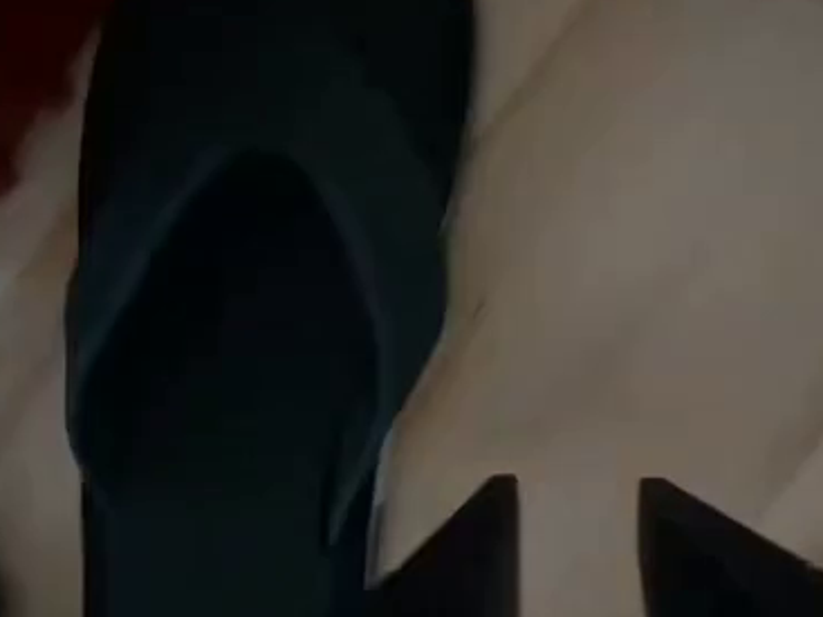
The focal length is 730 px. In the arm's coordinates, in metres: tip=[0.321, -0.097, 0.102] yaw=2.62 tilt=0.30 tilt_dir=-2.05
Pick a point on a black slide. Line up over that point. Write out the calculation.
Black slide: pixel (281, 404)
Spot straight below the gripper: (555, 436)
Error right in the picture ≈ -0.071 m
Error up in the picture ≈ 0.012 m
Picture right, in the arm's axes = (cos(yaw), sin(yaw)) = (cos(2.62), sin(2.62)) = (-0.867, 0.498)
Picture up, in the arm's axes = (-sin(yaw), cos(yaw)) = (-0.498, -0.867)
Move = error right · picture right + error up · picture up = -0.071 · (-0.867, 0.498) + 0.012 · (-0.498, -0.867) = (0.056, -0.046) m
New position = tip + move = (0.321, -0.097) + (0.056, -0.046) = (0.377, -0.143) m
Length of the move = √(0.056² + (-0.046)²) = 0.072 m
Lined up before the move (within 0.02 m)? 0.072 ≥ 0.02, so no
